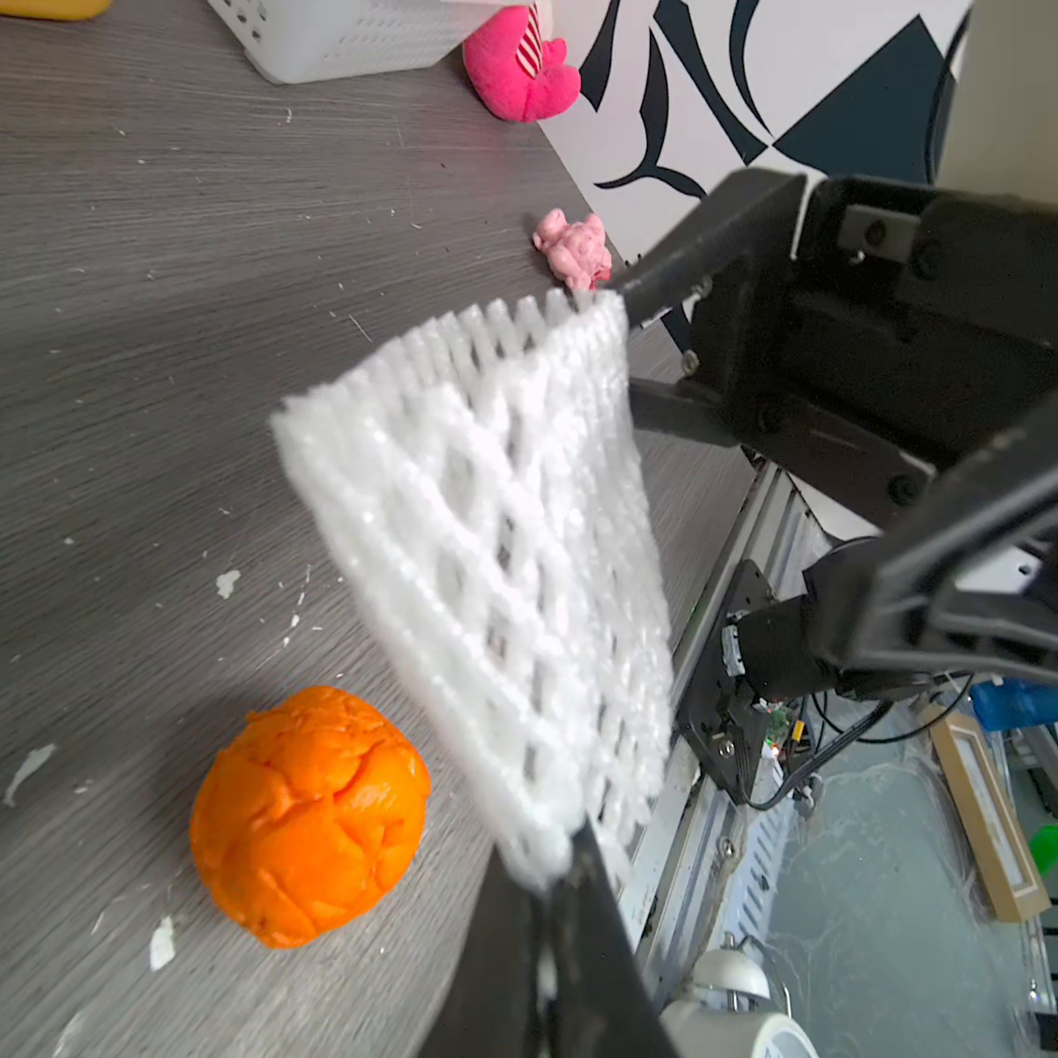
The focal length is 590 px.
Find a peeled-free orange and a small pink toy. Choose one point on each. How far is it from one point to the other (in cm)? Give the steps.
Peeled-free orange: at (309, 806), depth ≈ 15.7 cm
Small pink toy: at (573, 244), depth ≈ 47.8 cm
Gap in the image plane ≈ 28.9 cm
Depth gap = 47.8 - 15.7 = 32.1 cm
Straight-line distance = √(gap in the image plane² + depth gap²) = √(28.9² + 32.1²) = 43.2 cm
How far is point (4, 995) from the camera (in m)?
0.147
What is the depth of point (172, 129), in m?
0.287
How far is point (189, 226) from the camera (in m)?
0.272
